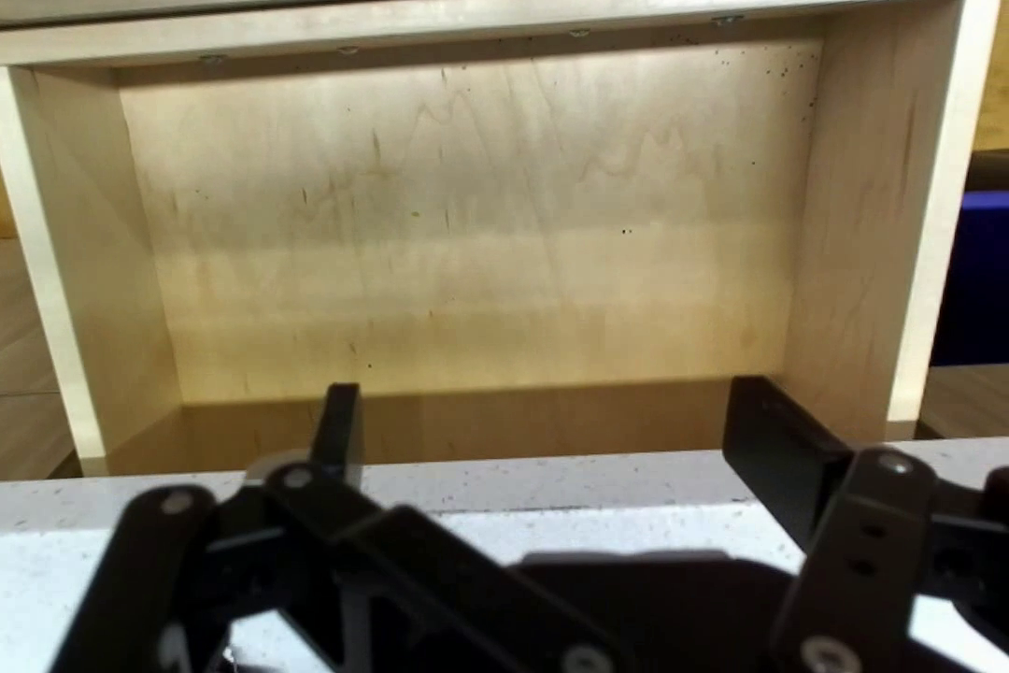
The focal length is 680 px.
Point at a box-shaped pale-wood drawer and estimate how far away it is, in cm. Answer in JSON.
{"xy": [533, 213], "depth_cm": 35.0}
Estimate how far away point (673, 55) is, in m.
0.320
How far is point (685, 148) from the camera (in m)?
0.334
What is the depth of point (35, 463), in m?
0.352
